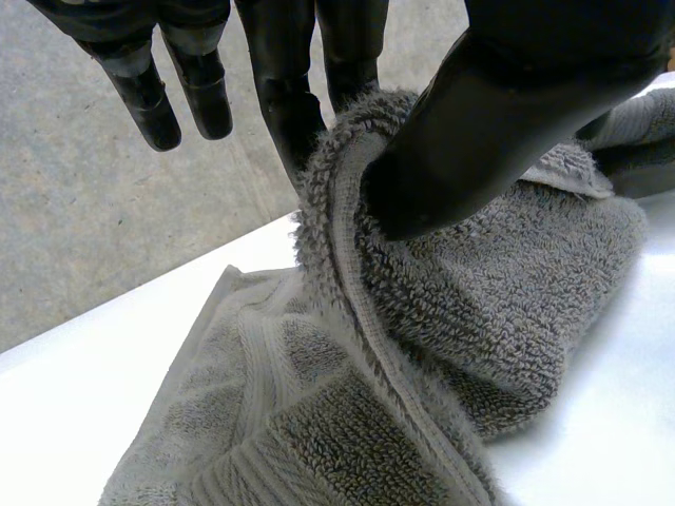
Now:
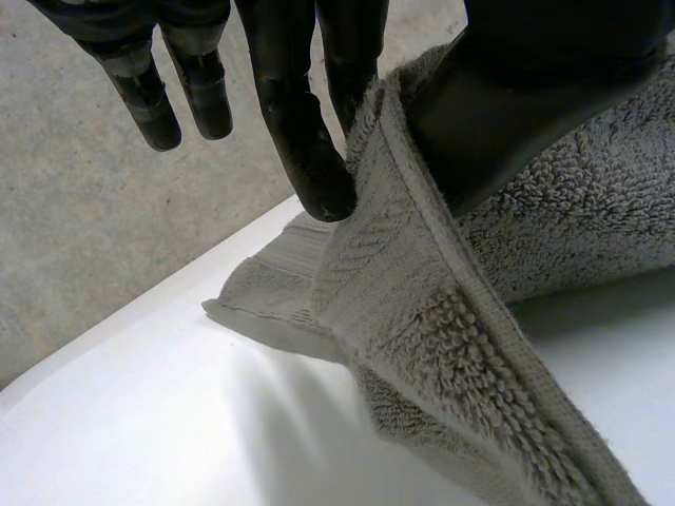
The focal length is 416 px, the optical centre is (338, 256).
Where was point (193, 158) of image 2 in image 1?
[153, 182]
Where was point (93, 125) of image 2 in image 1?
[49, 136]
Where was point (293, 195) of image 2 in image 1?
[254, 231]
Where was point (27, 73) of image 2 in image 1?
out of view
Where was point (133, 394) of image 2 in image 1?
[15, 441]
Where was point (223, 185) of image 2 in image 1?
[181, 212]
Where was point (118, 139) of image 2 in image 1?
[74, 153]
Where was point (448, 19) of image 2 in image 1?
[429, 79]
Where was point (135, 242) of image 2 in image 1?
[77, 261]
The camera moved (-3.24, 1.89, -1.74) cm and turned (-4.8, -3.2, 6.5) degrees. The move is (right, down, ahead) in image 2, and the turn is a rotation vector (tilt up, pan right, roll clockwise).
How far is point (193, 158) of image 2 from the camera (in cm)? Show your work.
In image 1: (153, 182)
Lens distortion: small
Without the rotation = (153, 182) rotated by (4.8, 3.2, -6.5) degrees = (168, 168)
Shift in x = 168 - 193 = -25 px
Pixels from centre = 168 - 338 = -170 px
Depth = (focal length × move right - pixels from centre × move ahead) / shift = (416 × (-3.24) - (-170) × (-1.74)) / (-25) = (-1347.84 - 295.8) / (-25) = -1643.64 / (-25) = 65.7 cm
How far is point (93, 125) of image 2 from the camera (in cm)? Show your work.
In image 1: (49, 136)
Lens distortion: small
Without the rotation = (49, 136) rotated by (4.8, 3.2, -6.5) degrees = (62, 135)
Shift in x = 62 - 93 = -31 px
Pixels from centre = 62 - 338 = -276 px
Depth = (focal length × move right - pixels from centre × move ahead) / shift = (416 × (-3.24) - (-276) × (-1.74)) / (-31) = (-1347.84 - 480.24) / (-31) = -1828.08 / (-31) = 59.0 cm
